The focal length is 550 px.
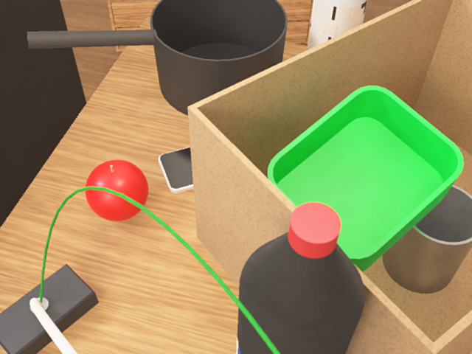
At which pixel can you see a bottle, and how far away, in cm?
[301, 289], 33.9 cm

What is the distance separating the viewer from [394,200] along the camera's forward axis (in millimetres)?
585

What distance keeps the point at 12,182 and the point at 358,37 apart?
0.710 meters

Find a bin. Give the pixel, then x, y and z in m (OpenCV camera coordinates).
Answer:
(369, 170), at (0.147, -0.007, 0.601)

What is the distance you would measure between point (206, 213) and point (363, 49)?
0.262 meters

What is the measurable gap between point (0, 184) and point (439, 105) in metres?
0.754

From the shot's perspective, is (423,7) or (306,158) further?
(423,7)

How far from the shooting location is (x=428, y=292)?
0.635 m

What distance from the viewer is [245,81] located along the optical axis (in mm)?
545

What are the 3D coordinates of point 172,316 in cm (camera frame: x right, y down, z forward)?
(-7.2, 15.7, 61.8)

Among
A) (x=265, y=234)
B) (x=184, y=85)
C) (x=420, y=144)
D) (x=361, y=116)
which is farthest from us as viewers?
(x=184, y=85)

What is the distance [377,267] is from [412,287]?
0.047 meters

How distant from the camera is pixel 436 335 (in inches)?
23.78

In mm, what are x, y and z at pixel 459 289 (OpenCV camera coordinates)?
(262, 132, 642)

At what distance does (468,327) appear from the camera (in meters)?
0.393

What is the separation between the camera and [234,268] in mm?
624

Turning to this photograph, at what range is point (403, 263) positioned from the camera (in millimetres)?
615

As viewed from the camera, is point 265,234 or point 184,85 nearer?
point 265,234

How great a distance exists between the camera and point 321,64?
0.602 m
